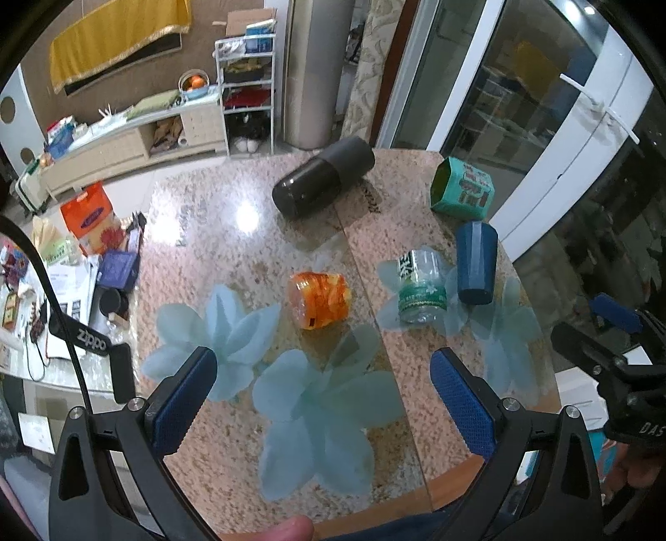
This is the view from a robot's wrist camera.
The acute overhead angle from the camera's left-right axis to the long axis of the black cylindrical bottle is 48°.
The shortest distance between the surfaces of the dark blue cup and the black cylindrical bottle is 6.9 in.
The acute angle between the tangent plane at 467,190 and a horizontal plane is 62°.
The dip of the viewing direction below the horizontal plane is 60°.
